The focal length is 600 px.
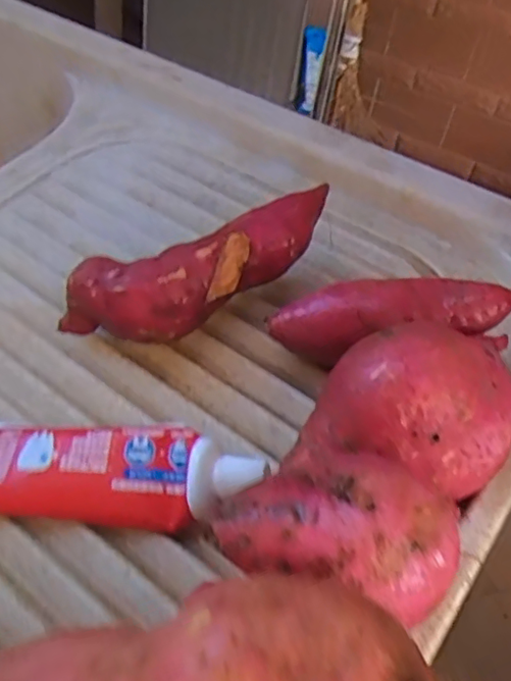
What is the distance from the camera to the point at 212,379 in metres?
0.273

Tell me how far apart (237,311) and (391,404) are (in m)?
0.116

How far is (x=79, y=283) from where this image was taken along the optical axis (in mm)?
260

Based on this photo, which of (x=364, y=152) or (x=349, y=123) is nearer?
(x=364, y=152)

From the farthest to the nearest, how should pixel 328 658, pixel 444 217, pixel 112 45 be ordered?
pixel 112 45 > pixel 444 217 > pixel 328 658

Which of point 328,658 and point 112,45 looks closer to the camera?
point 328,658

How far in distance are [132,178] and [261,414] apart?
0.590ft

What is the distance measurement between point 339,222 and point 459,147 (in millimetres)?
1521

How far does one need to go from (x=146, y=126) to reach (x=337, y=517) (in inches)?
12.33

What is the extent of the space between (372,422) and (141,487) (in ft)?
0.304

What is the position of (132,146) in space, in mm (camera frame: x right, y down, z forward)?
(-80, -126, 385)

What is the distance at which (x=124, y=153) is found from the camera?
0.378m

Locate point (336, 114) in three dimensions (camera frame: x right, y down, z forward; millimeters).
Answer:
(237, -666, 1755)

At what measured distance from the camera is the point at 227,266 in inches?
10.66

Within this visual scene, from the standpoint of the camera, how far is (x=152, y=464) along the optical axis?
23.5 cm

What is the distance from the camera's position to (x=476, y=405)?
0.654 feet

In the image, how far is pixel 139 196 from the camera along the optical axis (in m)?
0.352

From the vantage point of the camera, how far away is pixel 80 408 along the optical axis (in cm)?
26.9

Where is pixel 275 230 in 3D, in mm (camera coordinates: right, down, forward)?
(9, -49, 269)

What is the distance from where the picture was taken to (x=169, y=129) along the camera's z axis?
0.394 meters

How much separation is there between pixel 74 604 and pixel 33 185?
0.813 ft

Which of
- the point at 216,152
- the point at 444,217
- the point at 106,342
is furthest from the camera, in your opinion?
the point at 216,152
